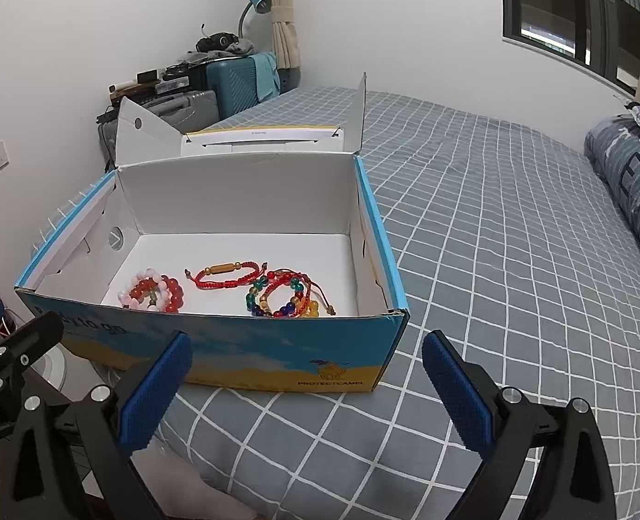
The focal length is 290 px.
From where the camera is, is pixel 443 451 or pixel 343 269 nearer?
pixel 443 451

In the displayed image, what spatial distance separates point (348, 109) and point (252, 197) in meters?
0.83

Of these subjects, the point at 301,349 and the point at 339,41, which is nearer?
the point at 301,349

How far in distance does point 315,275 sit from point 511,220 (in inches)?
16.09

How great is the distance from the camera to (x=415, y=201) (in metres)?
0.49

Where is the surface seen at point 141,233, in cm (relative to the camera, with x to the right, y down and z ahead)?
(-28.1, -4.1, 38.4)

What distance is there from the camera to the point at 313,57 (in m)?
1.15

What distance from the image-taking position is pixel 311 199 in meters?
0.36

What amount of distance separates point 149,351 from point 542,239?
0.60m

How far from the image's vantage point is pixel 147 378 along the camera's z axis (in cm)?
7.0

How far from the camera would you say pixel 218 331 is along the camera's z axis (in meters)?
0.16

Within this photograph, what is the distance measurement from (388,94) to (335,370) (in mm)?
1230

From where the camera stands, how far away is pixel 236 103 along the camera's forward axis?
3.380 ft

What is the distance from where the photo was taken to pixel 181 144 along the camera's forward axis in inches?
20.67

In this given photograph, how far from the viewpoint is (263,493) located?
0.16 metres

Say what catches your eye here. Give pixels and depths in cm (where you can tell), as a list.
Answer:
- red cord bracelet (226, 274)
- grey checked cover (511, 255): 37.2 cm
- window (581, 14)

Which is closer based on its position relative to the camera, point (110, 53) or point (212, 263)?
point (212, 263)

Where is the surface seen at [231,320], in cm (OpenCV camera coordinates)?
(-5.0, 3.4, 15.2)
